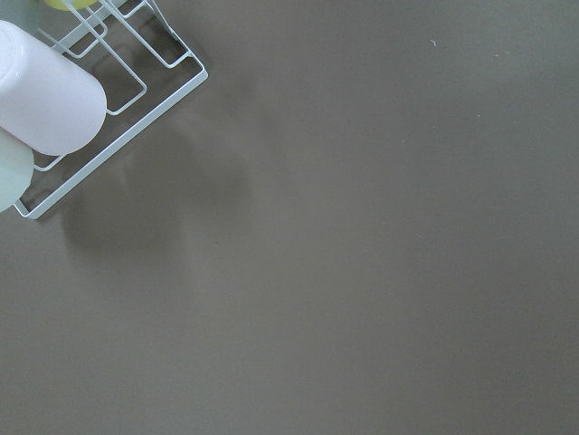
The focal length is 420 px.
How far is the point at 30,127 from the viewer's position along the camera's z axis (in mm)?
294

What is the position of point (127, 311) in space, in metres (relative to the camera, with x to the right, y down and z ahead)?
(-0.152, 0.085, 0.394)

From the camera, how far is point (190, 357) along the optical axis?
382 mm

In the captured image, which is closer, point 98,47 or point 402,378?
point 402,378

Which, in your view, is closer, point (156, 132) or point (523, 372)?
point (523, 372)

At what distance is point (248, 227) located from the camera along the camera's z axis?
39.8cm

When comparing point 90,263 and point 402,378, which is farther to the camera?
point 90,263

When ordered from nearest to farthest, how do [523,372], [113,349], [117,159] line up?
[523,372]
[113,349]
[117,159]

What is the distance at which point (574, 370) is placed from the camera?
0.35 metres

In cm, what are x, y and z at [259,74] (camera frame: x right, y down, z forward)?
(-3.1, -14.5, 42.1)

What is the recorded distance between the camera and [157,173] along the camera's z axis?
1.356 ft

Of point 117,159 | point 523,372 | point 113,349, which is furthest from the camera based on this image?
point 117,159

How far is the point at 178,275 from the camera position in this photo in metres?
0.40

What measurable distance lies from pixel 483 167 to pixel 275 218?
0.652ft

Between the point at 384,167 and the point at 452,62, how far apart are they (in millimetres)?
124

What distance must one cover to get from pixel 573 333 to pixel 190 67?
43.1cm

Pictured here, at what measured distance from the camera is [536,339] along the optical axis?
361 millimetres

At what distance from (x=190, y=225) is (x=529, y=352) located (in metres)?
0.32

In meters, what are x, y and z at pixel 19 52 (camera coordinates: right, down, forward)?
(-0.169, -0.105, 0.261)

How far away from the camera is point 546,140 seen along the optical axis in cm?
38.8

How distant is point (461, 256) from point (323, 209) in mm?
131

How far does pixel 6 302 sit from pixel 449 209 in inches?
16.88

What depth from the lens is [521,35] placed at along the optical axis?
40.6 cm
